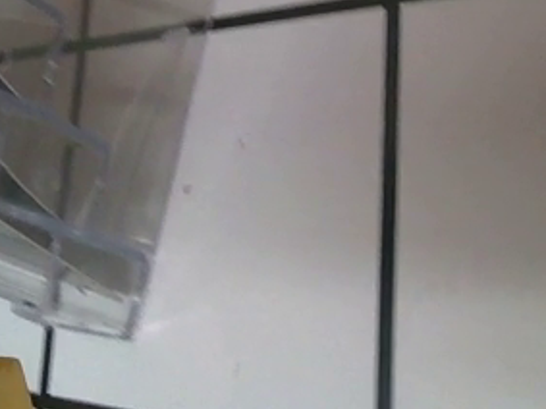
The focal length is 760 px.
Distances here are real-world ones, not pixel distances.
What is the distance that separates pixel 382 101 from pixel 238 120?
39 mm

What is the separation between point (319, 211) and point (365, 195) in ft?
0.039

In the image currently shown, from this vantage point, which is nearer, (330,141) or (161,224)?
(330,141)

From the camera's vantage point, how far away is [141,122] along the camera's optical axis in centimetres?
20.5

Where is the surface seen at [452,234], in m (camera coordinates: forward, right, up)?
(0.157, 0.037, -0.006)

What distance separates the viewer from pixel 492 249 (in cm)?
15.2

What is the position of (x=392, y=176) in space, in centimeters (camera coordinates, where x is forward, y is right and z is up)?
(16.5, 2.6, 0.6)

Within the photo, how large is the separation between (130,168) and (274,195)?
4.7cm

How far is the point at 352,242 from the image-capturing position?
0.553 ft

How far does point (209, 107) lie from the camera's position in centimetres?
19.3

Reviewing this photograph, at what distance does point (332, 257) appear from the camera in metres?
0.171

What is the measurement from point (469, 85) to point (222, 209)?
0.067 m

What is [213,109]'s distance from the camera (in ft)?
0.632

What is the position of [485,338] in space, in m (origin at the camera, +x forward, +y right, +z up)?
(0.151, 0.041, -0.026)

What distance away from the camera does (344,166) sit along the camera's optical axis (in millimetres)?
171

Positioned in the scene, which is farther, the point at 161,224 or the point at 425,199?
the point at 161,224

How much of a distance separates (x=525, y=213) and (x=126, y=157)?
0.347 ft

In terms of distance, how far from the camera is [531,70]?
0.151m

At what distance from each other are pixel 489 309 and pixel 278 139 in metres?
0.062

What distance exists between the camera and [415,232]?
16.1 centimetres
